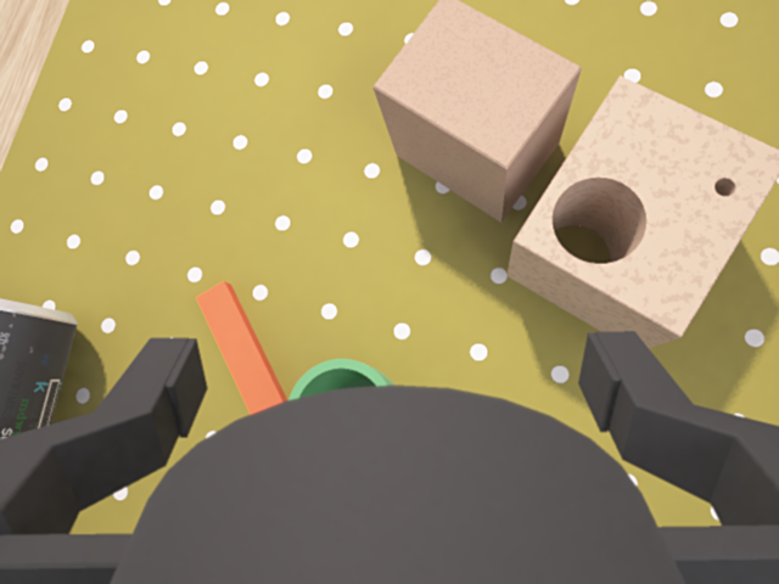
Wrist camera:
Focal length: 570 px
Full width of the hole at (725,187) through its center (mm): 8
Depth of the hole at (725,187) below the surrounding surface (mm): 12
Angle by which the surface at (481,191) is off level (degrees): 90
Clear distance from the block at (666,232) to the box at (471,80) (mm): 14
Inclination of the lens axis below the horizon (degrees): 76
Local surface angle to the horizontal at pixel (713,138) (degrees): 0
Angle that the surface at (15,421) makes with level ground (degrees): 76
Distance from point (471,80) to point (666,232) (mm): 97
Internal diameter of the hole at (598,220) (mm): 35
